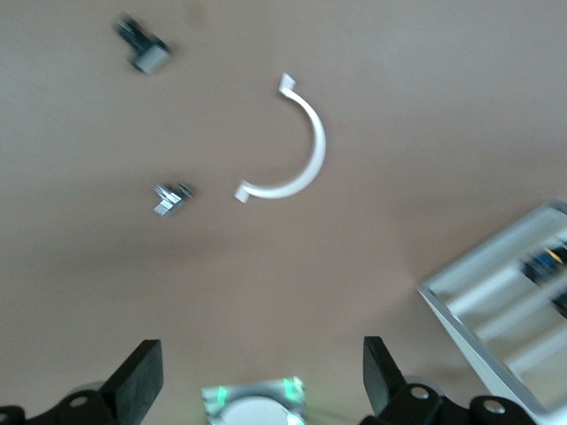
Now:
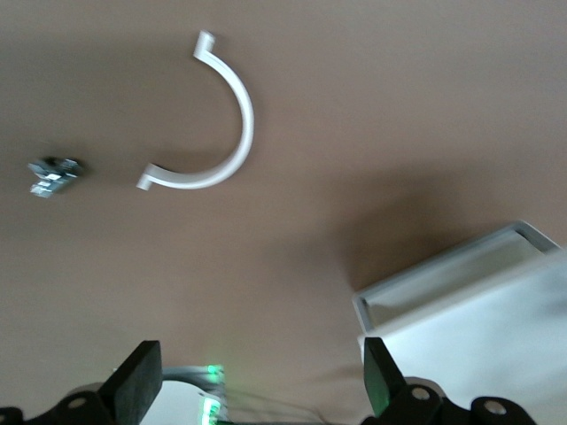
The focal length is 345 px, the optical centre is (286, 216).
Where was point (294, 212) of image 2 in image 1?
[359, 212]
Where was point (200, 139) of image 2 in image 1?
[282, 156]
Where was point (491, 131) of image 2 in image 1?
[509, 124]
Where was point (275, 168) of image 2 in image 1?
[341, 174]
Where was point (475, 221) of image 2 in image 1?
[514, 205]
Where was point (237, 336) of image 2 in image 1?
[316, 342]
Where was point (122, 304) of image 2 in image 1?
[215, 316]
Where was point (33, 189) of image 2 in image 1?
[156, 210]
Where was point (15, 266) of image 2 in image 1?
[130, 284]
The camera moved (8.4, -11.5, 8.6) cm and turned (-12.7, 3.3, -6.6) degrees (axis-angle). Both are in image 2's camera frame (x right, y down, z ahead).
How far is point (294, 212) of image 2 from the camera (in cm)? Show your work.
Match in image 1: (359, 212)
Lens distortion: small
Corrected for the turn = (359, 212) rotated by (12.7, -3.3, 6.6) degrees = (344, 142)
Disparity in y = 142 - 212 = -70 px
Pixels from centre = 142 - 216 = -74 px
Depth = (focal length * move down - pixels from centre * move ahead) / disparity = (345 * (-11.5) - (-74) * 8.6) / (-70) = (-3967.5 - (-636.4)) / (-70) = -3331.1 / (-70) = 47.6 cm
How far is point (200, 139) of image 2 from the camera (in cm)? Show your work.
Match in image 1: (282, 156)
Lens distortion: small
Corrected for the turn = (282, 156) rotated by (12.7, -3.3, 6.6) degrees = (273, 71)
Disparity in x = 273 - 200 = 73 px
Pixels from centre = 273 - 286 = -13 px
Depth = (focal length * move right - pixels from centre * move ahead) / disparity = (345 * 8.4 - (-13) * 8.6) / 73 = (2898 - (-111.8)) / 73 = 3009.8 / 73 = 41.2 cm
